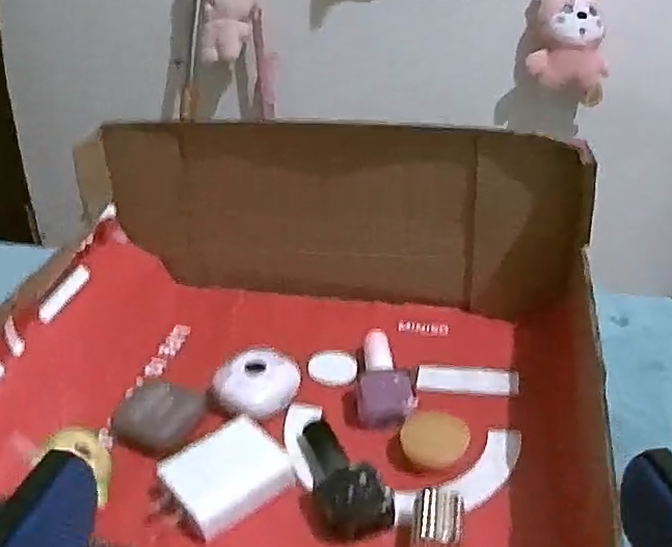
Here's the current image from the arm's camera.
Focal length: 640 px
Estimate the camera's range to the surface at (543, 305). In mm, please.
434
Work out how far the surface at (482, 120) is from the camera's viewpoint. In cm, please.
135.9
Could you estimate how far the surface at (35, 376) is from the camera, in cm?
37.7
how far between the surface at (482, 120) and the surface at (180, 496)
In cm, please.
122.6
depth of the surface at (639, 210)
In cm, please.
138.4
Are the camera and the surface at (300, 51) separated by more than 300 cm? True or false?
false
